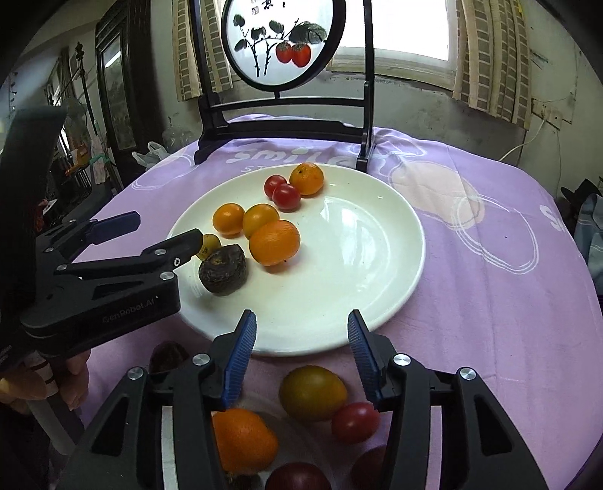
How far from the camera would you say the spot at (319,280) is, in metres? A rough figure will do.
Approx. 0.20 metres
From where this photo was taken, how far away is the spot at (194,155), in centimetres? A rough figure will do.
Approx. 46 centimetres
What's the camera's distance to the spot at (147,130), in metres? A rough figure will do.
Approx. 1.08 metres
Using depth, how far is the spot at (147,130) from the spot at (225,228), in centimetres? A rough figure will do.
Approx. 147 centimetres
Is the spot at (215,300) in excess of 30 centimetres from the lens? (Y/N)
N
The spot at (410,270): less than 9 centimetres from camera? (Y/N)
N
